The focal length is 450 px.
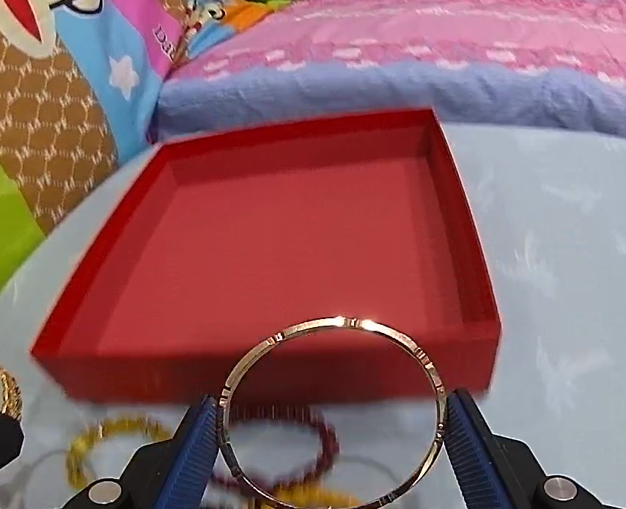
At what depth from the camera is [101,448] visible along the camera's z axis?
0.710 feet

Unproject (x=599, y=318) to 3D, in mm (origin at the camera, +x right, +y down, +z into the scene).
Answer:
(162, 34, 218)

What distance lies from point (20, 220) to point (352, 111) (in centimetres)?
37.2

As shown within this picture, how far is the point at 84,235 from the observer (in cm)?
39.1

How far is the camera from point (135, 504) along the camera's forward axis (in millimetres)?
70

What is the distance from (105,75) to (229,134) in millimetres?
225

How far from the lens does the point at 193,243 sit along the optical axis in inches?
13.40

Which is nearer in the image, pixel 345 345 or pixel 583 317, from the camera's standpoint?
pixel 345 345

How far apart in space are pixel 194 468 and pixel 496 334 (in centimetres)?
12.6

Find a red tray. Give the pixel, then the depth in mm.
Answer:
[272, 375], 196 mm

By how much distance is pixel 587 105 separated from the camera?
0.394m

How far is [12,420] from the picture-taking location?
0.424ft

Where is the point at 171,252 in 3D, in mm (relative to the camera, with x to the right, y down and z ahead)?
(-109, -2, 338)

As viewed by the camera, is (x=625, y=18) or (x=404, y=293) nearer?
(x=404, y=293)

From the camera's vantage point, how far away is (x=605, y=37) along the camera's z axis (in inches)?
21.68

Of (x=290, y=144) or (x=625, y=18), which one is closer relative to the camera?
(x=290, y=144)

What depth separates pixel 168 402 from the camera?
0.226 m

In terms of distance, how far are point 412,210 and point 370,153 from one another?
82 millimetres
